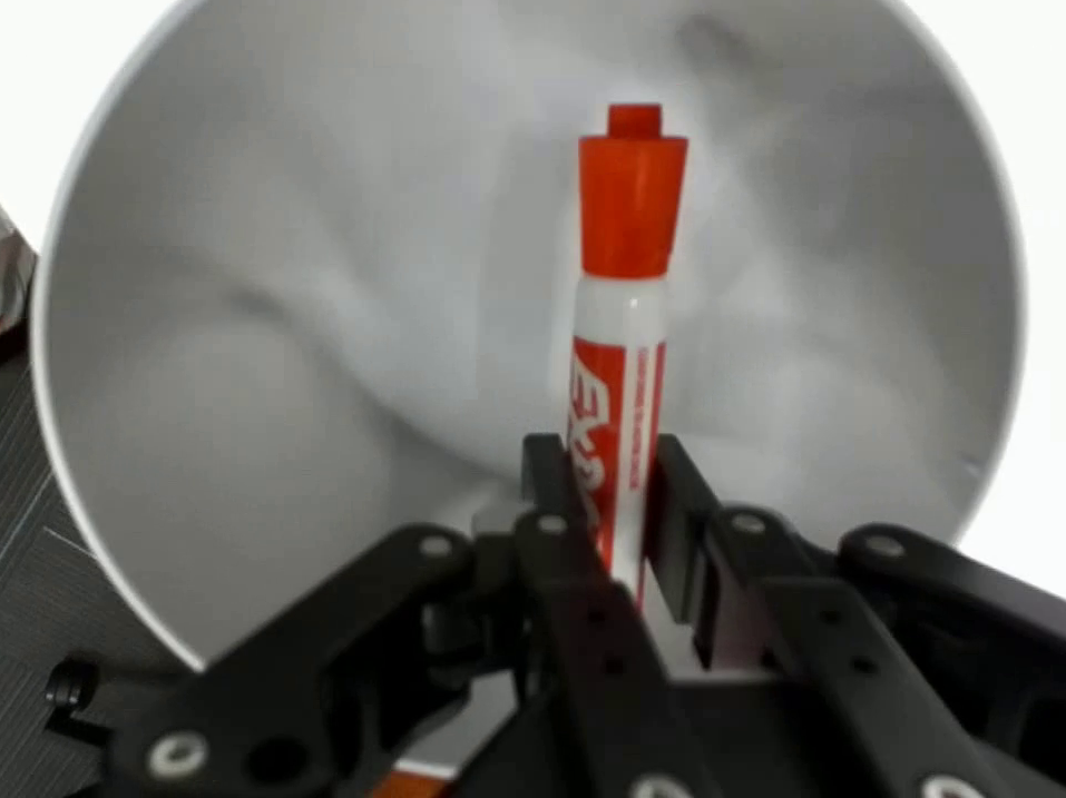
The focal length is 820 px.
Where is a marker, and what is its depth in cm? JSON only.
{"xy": [618, 321], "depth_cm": 14.1}
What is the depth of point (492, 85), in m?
0.174
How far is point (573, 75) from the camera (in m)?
0.172
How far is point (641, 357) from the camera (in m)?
0.143
